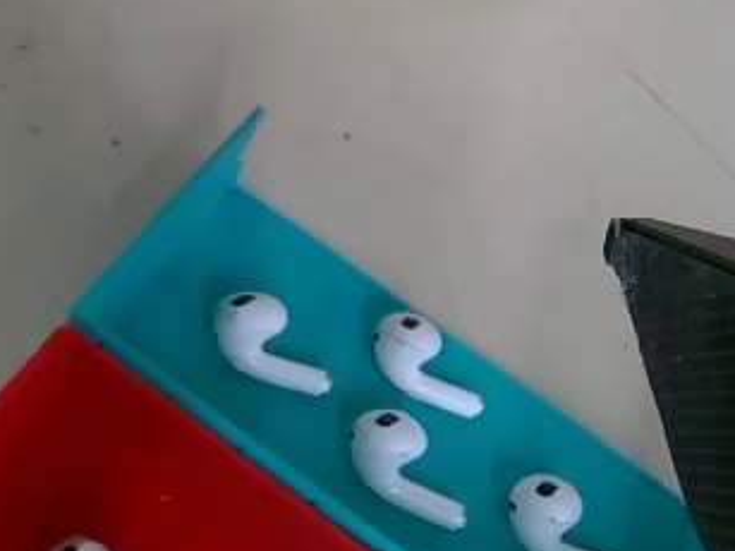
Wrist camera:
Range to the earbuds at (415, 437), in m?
0.218 m
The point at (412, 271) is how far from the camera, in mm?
268 mm
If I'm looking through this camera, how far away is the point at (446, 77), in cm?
31.4 cm
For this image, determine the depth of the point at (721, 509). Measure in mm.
88 mm
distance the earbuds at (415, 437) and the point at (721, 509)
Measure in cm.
13.2 cm
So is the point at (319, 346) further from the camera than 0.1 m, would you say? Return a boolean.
True
